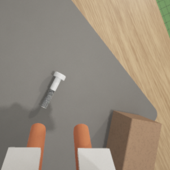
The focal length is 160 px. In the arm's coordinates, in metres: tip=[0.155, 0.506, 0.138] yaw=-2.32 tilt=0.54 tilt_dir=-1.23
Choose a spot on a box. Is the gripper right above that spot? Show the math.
Box: pixel (133, 143)
Where the gripper would land: (46, 110)
Offset right in the image ≈ 0.102 m
Offset up in the image ≈ -0.036 m
Image right, in the arm's axes = (cos(yaw), sin(yaw)) = (cos(-2.32), sin(-2.32)) = (-0.681, -0.732)
Image up, in the arm's axes = (-sin(yaw), cos(yaw)) = (0.732, -0.681)
Move = offset right × image right + offset up × image up = 0.102 × (-0.681, -0.732) + (-0.036) × (0.732, -0.681) = (-0.096, -0.050) m
Goal = tip + move = (0.155, 0.506) + (-0.096, -0.050) = (0.059, 0.456) m
Length of the move = √((-0.096)² + (-0.050)²) = 0.108 m
Lined up (within 0.02 m)? 0.108 ≥ 0.02, so no
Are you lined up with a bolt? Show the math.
Bolt: pixel (53, 88)
Where the gripper would land: (46, 110)
Offset right in the image ≈ 0.007 m
Offset up in the image ≈ 0.029 m
Image right, in the arm's axes = (cos(yaw), sin(yaw)) = (cos(-2.32), sin(-2.32)) = (-0.681, -0.732)
Image up, in the arm's axes = (-sin(yaw), cos(yaw)) = (0.732, -0.681)
Move = offset right × image right + offset up × image up = 0.007 × (-0.681, -0.732) + 0.029 × (0.732, -0.681) = (0.016, -0.025) m
Goal = tip + move = (0.155, 0.506) + (0.016, -0.025) = (0.171, 0.481) m
Length of the move = √(0.016² + (-0.025)²) = 0.030 m
Lined up (within 0.02 m)? 0.030 ≥ 0.02, so no
